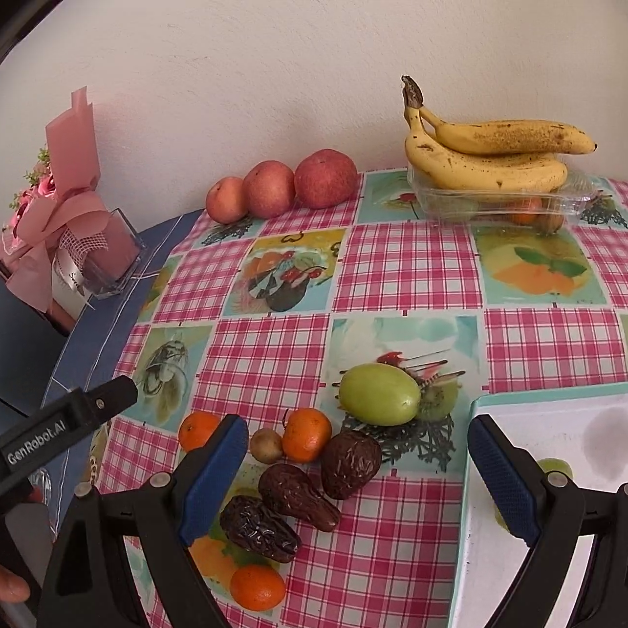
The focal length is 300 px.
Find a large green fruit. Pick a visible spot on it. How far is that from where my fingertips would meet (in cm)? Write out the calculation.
Where the fingertips would meet: at (358, 418), depth: about 12.9 cm
Large green fruit: at (377, 393), depth: about 17.3 cm
Forward = object depth - fingertip depth = 17.3 - 12.9 = 4.4 cm
Right of the fingertips: about 1.1 cm
Down from the fingertips: about -0.3 cm
Straight-line distance = sqrt(forward^2 + right^2 + down^2) = sqrt(4.4^2 + 1.1^2 + (-0.3)^2) = 4.5 cm
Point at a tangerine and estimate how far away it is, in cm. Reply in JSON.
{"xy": [307, 435], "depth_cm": 17.1}
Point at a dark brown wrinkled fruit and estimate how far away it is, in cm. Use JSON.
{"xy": [288, 490], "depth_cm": 15.5}
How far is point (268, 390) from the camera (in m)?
0.228
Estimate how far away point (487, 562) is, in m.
0.127
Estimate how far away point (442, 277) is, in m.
0.240
